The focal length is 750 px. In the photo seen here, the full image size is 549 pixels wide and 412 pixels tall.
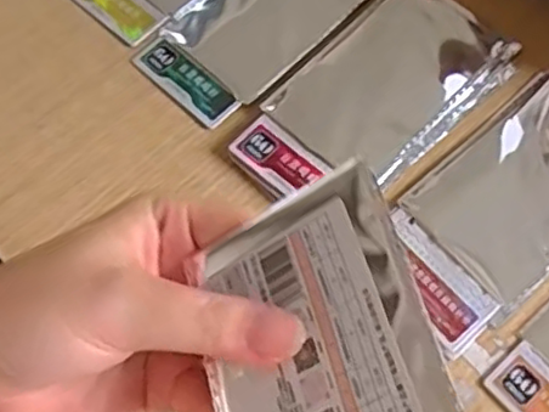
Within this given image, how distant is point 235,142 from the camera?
0.383 metres

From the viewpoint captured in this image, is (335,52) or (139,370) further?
(335,52)

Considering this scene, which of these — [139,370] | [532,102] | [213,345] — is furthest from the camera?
[532,102]

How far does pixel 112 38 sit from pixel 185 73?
0.051 m

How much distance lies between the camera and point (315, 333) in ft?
0.699

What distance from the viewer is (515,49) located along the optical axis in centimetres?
39.6

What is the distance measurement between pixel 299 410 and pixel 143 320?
5.0cm

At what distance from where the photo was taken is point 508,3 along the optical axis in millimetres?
413

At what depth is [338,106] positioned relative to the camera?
387mm

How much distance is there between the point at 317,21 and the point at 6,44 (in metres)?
0.179

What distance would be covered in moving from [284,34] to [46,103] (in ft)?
0.447

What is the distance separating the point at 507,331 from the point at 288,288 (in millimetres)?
159

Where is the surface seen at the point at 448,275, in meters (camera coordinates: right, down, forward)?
(0.081, 0.032, 0.349)

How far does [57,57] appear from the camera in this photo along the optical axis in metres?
0.427

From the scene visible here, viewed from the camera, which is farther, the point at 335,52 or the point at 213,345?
the point at 335,52

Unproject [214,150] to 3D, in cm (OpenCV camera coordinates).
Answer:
(-3.1, -2.9, 38.9)

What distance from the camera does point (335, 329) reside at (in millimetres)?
210

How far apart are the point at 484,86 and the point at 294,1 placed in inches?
4.61

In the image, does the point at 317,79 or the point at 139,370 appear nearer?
the point at 139,370

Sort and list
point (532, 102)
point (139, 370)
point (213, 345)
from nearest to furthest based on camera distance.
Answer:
point (213, 345), point (139, 370), point (532, 102)

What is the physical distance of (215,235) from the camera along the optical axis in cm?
24.4

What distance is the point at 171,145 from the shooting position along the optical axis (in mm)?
393

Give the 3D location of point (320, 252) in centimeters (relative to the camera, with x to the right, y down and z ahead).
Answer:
(1.3, 1.3, 21.8)
